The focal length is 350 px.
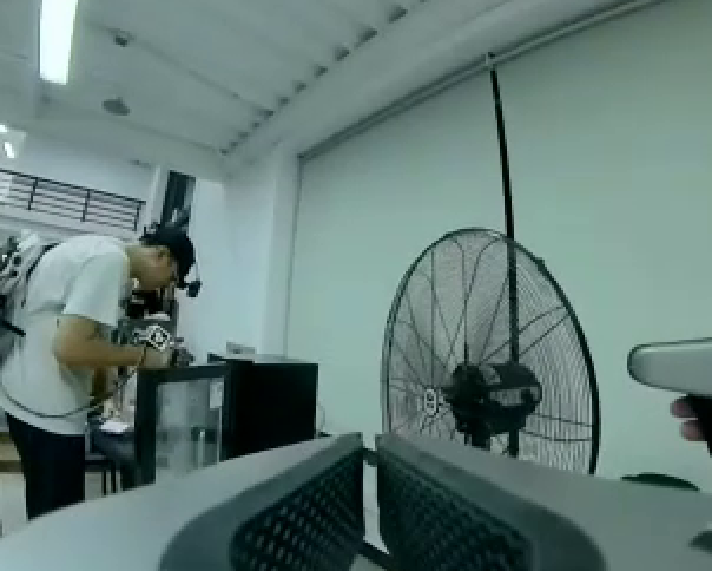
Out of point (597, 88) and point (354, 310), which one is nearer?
point (597, 88)

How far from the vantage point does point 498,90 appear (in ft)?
5.412

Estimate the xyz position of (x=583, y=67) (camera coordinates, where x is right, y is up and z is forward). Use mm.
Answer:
(1068, 1007, 1306)

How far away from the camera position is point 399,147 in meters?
2.175

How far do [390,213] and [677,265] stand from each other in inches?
60.95

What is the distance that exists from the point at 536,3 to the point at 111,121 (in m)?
3.633

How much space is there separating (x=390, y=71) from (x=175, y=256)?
63.88 inches

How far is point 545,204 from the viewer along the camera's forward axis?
144.7 cm

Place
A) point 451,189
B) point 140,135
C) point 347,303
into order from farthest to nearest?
1. point 140,135
2. point 347,303
3. point 451,189

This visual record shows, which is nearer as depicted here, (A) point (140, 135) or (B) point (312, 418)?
(B) point (312, 418)

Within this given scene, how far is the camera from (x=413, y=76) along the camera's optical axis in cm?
190.8

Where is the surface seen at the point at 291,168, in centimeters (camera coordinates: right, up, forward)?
(-57.7, 102.5, 300.1)

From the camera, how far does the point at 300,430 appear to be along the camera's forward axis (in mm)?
1445

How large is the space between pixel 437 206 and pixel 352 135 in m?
1.078

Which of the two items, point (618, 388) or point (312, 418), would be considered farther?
point (312, 418)

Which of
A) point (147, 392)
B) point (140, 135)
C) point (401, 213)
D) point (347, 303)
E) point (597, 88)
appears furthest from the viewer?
point (140, 135)

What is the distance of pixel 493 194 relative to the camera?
164.6cm

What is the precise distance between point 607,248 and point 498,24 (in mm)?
1213

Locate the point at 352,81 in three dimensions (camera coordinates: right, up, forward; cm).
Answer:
(-3.0, 137.7, 217.3)

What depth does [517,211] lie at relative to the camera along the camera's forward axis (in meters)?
1.549

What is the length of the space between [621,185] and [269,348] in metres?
2.553

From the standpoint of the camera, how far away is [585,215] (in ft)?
4.295

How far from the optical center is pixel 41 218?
16.254 feet
